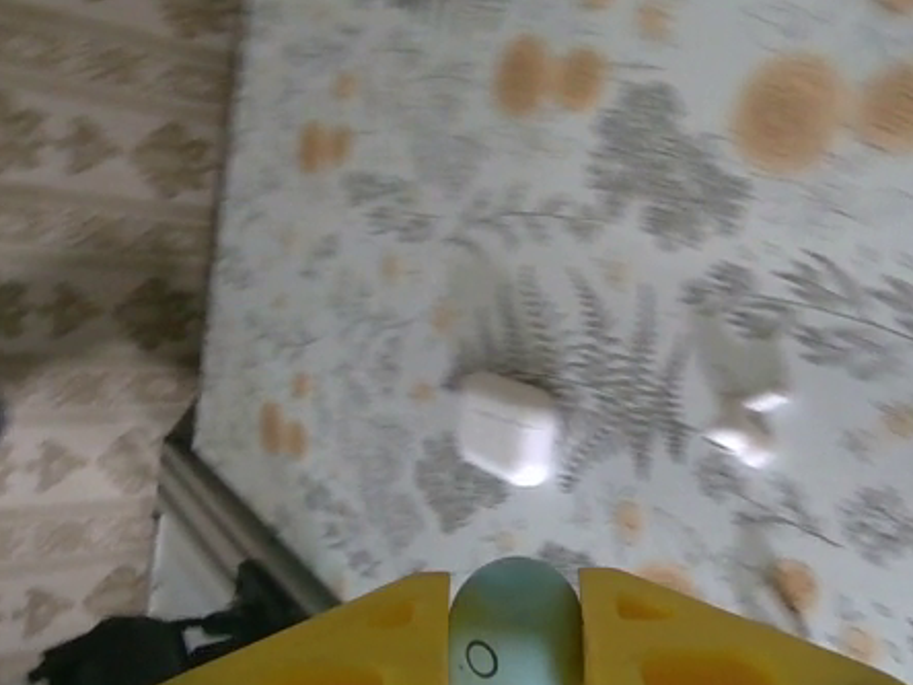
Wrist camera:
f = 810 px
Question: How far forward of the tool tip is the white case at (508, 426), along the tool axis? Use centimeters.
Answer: 22.9 cm

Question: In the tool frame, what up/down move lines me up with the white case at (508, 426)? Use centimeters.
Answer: down by 12.8 cm

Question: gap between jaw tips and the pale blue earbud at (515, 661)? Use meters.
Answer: 0.010 m

